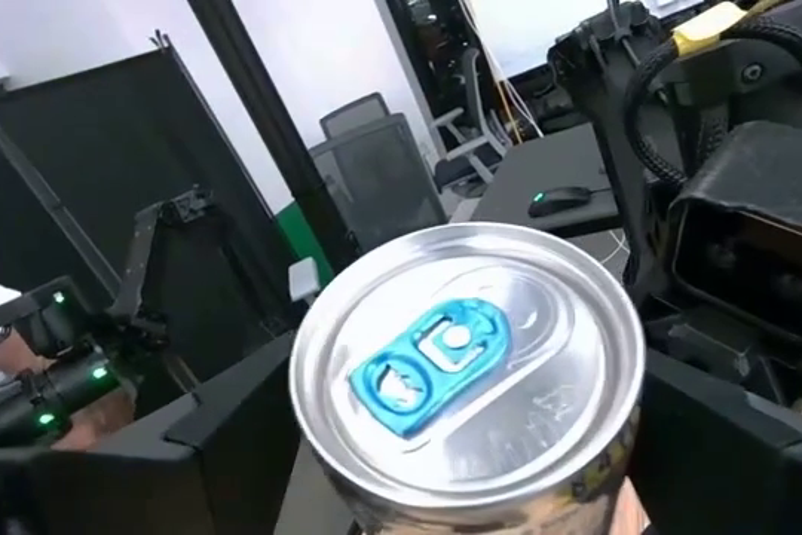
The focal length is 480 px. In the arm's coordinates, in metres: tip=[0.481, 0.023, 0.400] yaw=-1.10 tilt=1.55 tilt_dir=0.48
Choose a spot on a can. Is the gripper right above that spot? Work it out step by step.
Can: at (468, 369)
Going straight down, the gripper lands at: (462, 348)
Gap right in the picture ≈ 0.003 m
Gap up in the picture ≈ -0.026 m
Picture right, in the arm's axes = (cos(yaw), sin(yaw)) = (cos(-1.10), sin(-1.10)) = (0.454, -0.891)
Picture up, in the arm's axes = (-sin(yaw), cos(yaw)) = (0.891, 0.454)
Move = gap right · picture right + gap up · picture up = 0.003 · (0.454, -0.891) + (-0.026) · (0.891, 0.454) = (-0.022, -0.014) m
New position = tip + move = (0.481, 0.023) + (-0.022, -0.014) = (0.459, 0.009) m
Distance to move = √((-0.022)² + (-0.014)²) = 0.026 m
Lined up (within 0.02 m)? 0.026 ≥ 0.02, so no
